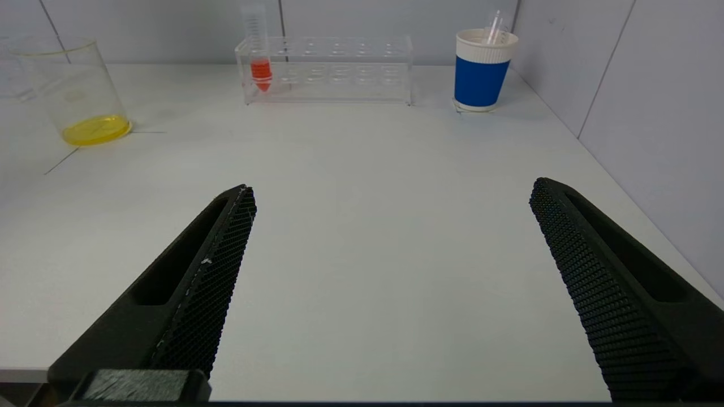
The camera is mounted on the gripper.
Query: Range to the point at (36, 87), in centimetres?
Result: 38.4 cm.
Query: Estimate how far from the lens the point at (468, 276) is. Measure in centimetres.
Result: Roughly 27.9 cm.
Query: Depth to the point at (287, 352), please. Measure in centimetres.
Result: 23.0 cm or so.
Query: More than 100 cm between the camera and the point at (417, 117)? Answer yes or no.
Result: No.
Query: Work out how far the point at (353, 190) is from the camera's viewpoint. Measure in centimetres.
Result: Estimated at 36.4 cm.
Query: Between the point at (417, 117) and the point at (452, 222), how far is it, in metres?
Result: It's about 0.211 m.
